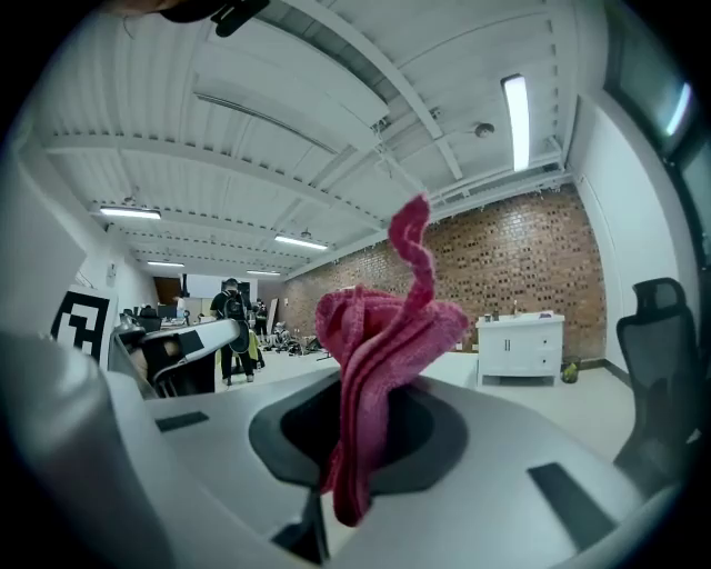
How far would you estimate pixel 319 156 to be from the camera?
1739 millimetres

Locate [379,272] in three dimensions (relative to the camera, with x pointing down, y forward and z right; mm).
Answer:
(-249, 3424, 405)

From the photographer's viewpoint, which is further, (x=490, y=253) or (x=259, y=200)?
(x=259, y=200)

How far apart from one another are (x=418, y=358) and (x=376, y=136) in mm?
1800

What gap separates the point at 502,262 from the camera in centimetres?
189.0

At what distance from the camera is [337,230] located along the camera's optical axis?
148.92 inches

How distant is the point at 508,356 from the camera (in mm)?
1434

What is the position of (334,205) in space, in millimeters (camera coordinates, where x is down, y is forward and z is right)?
(-1324, 2608, -410)

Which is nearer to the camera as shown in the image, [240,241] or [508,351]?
[508,351]

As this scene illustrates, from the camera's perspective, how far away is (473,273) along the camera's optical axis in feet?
7.143

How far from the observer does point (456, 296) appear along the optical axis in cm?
234.5

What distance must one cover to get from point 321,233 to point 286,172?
1.984 meters

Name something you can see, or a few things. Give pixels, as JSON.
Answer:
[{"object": "cloth", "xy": [378, 335]}]

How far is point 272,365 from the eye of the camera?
3.059m

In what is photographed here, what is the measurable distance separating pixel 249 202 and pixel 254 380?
9.729 feet

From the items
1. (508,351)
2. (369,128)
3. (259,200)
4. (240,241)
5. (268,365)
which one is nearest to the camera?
(369,128)

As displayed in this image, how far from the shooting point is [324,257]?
4.798 m

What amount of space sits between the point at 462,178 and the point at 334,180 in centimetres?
183.5
